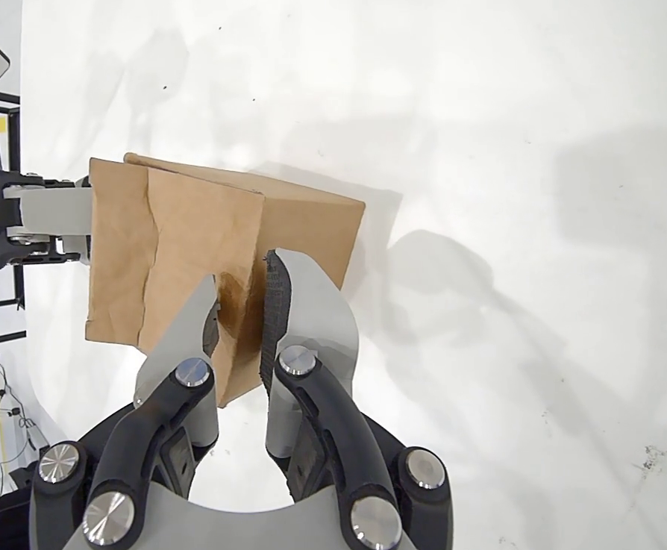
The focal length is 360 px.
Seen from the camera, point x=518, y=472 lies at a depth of 6.2in.
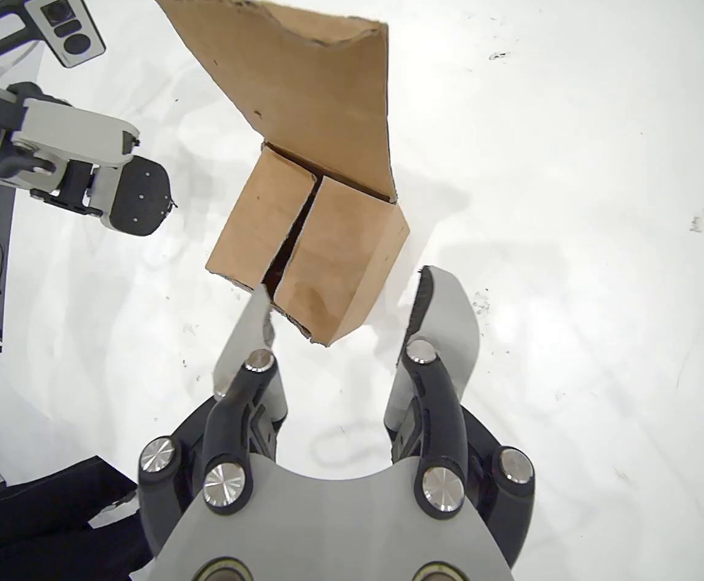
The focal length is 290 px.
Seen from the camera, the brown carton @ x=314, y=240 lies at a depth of 5.7in.
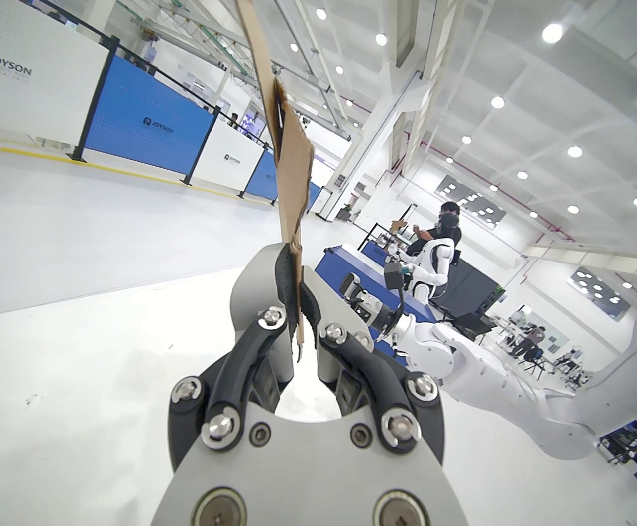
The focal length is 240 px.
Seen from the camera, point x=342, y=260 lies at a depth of 43.7in.
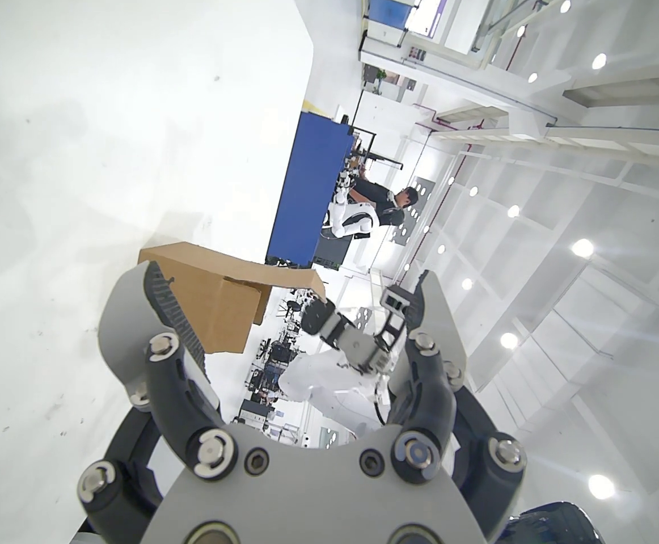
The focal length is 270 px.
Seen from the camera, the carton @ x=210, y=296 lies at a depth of 9.4in.
